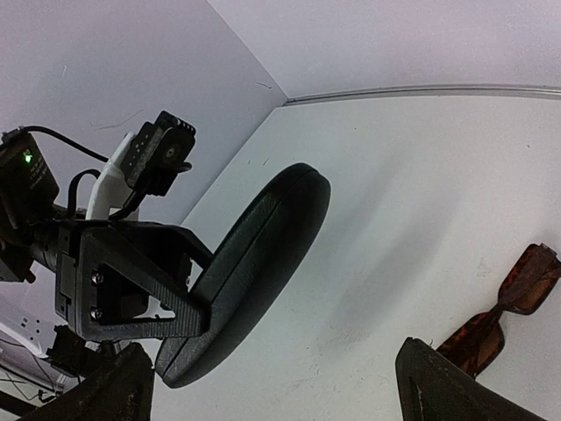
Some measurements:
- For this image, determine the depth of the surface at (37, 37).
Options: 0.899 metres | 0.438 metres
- 0.438 metres
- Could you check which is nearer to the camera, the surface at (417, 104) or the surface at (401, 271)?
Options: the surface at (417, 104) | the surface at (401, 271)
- the surface at (401, 271)
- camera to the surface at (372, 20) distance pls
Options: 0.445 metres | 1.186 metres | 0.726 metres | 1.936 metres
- 0.445 metres
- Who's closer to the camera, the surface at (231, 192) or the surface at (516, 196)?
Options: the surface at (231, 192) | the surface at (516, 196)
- the surface at (516, 196)
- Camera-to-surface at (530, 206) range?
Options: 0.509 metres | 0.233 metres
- 0.233 metres
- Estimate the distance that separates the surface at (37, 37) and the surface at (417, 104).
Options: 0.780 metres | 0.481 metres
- 0.780 metres
